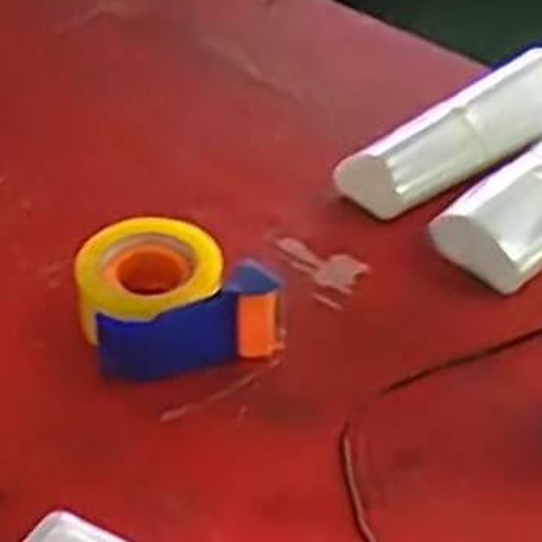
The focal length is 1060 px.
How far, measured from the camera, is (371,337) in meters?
0.852

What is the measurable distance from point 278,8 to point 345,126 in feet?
0.615

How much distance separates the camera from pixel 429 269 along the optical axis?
0.904 metres

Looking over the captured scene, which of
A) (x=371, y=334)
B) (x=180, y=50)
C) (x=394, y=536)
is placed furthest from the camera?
(x=180, y=50)

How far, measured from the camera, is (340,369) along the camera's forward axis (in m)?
0.830

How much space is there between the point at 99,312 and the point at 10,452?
0.121 m

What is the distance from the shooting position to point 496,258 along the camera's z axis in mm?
883

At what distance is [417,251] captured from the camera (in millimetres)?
913

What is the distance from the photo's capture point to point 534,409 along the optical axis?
2.539 feet

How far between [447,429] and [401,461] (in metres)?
0.043

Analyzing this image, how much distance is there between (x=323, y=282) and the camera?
89.7 cm

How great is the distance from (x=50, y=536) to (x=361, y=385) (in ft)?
0.938

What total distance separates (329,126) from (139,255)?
321 mm

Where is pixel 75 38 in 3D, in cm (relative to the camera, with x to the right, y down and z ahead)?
(-20.0, -23.6, 109.9)

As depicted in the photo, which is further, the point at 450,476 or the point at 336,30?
the point at 336,30

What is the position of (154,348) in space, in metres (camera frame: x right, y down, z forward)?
(-0.086, 0.058, 0.787)

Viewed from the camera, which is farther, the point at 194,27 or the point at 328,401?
the point at 194,27

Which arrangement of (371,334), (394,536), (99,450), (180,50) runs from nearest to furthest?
1. (394,536)
2. (99,450)
3. (371,334)
4. (180,50)

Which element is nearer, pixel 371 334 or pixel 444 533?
pixel 444 533

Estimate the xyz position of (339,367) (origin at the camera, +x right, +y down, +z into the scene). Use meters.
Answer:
(0.054, 0.076, 0.830)

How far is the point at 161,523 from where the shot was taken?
0.769 m

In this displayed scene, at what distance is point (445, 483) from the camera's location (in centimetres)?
72.2

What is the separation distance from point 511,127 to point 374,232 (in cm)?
16.9
